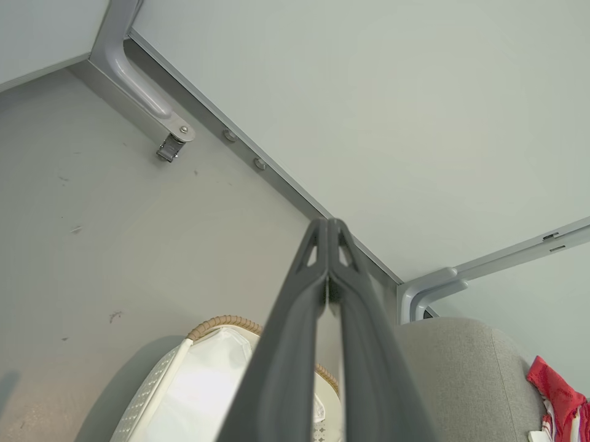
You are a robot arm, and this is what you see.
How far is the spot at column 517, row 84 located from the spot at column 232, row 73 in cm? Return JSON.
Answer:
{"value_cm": 52.7}
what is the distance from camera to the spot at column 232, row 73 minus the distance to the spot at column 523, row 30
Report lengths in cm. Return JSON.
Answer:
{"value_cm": 17.7}
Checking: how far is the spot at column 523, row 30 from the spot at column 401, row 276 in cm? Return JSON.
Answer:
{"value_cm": 65.6}
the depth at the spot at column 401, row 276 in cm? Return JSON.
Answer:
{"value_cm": 88.2}
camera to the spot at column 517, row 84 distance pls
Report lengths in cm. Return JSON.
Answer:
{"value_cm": 47.4}
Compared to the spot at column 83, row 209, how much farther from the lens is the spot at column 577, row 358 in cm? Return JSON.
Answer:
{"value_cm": 47.4}
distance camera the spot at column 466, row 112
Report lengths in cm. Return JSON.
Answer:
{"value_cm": 52.8}
